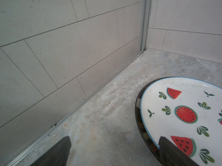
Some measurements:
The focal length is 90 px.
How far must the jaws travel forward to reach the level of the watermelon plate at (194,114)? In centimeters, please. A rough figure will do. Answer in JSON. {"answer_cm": 8}
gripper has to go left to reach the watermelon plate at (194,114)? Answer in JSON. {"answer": false}
